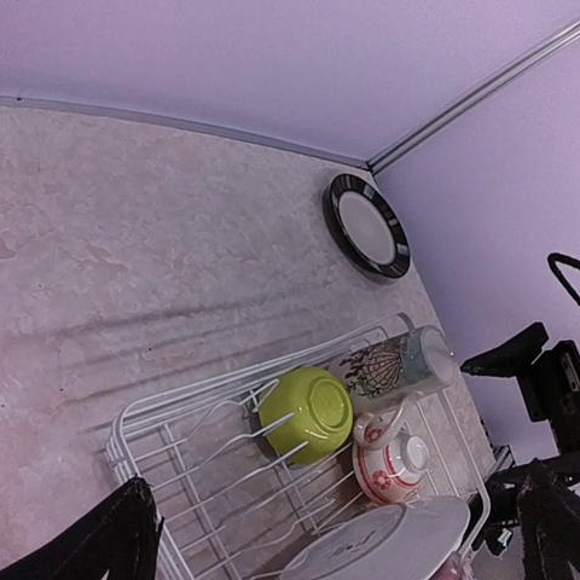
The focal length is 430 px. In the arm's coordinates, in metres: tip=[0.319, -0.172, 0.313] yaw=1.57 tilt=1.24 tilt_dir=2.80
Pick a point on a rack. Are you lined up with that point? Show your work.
Rack: at (239, 508)
Spot straight below the gripper: (75, 520)
Gap right in the picture: about 0.162 m
Gap up in the picture: about 0.042 m
Picture right, in the arm's axes = (cos(yaw), sin(yaw)) = (cos(1.57), sin(1.57)) = (0.001, 1.000)
Picture up, in the arm's axes = (-sin(yaw), cos(yaw)) = (-1.000, 0.001)
Move = gap right * picture right + gap up * picture up = 0.162 * (0.001, 1.000) + 0.042 * (-1.000, 0.001) = (-0.042, 0.162) m
New position = tip + move = (0.319, -0.172) + (-0.042, 0.162) = (0.277, -0.010) m
Distance to move = sqrt((-0.042)^2 + 0.162^2) = 0.167 m
Lined up (within 0.02 m)? 0.167 >= 0.02, so no
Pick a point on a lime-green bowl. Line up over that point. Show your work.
Lime-green bowl: at (309, 393)
Spot straight below the gripper: (75, 520)
Gap right in the picture: about 0.189 m
Gap up in the picture: about 0.156 m
Picture right, in the arm's axes = (cos(yaw), sin(yaw)) = (cos(1.57), sin(1.57)) = (0.001, 1.000)
Picture up, in the arm's axes = (-sin(yaw), cos(yaw)) = (-1.000, 0.001)
Move = gap right * picture right + gap up * picture up = 0.189 * (0.001, 1.000) + 0.156 * (-1.000, 0.001) = (-0.156, 0.189) m
New position = tip + move = (0.319, -0.172) + (-0.156, 0.189) = (0.163, 0.017) m
Distance to move = sqrt((-0.156)^2 + 0.189^2) = 0.245 m
Lined up before moving (within 0.02 m)? 0.245 >= 0.02, so no
